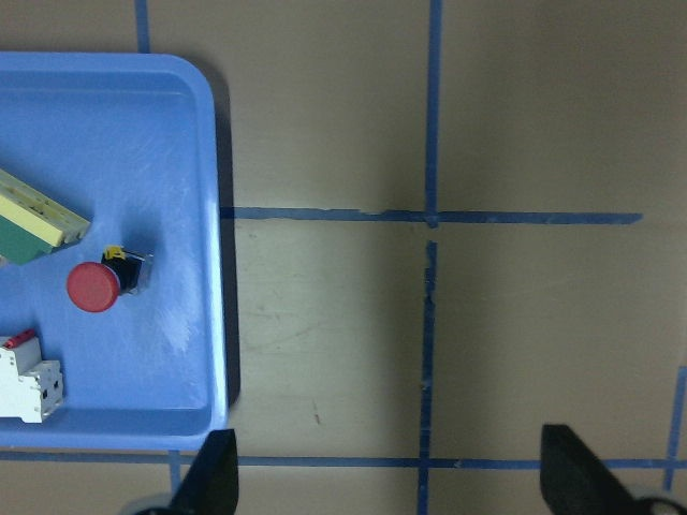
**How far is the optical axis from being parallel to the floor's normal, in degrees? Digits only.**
11

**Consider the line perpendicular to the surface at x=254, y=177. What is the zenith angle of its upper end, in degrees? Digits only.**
0

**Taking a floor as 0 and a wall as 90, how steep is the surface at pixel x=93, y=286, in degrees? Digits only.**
2

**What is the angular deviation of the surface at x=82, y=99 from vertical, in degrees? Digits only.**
88

